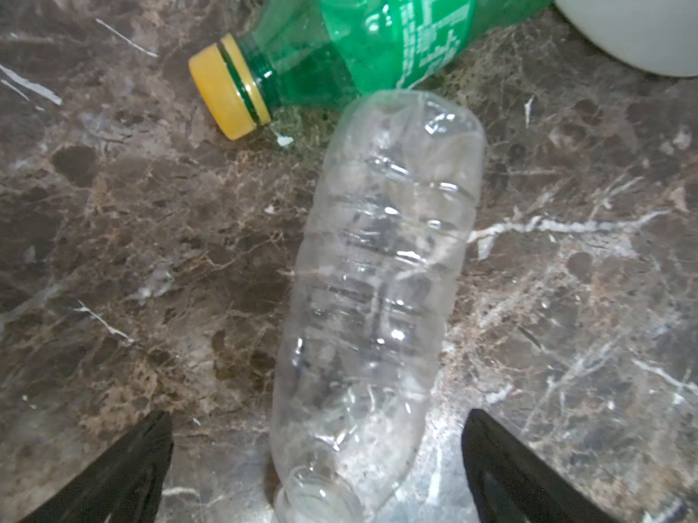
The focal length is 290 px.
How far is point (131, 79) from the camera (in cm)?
12.6
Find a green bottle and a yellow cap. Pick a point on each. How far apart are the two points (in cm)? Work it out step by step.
Green bottle: at (323, 51), depth ~ 10.1 cm
Yellow cap: at (221, 84), depth ~ 10.3 cm
Gap across the image ~ 3.7 cm
Depth gap = 10.3 - 10.1 = 0.2 cm
Distance = sqrt(gap across the image**2 + depth gap**2) = sqrt(3.7**2 + 0.2**2) = 3.7 cm
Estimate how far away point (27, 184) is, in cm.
11.6
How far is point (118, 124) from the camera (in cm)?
12.3
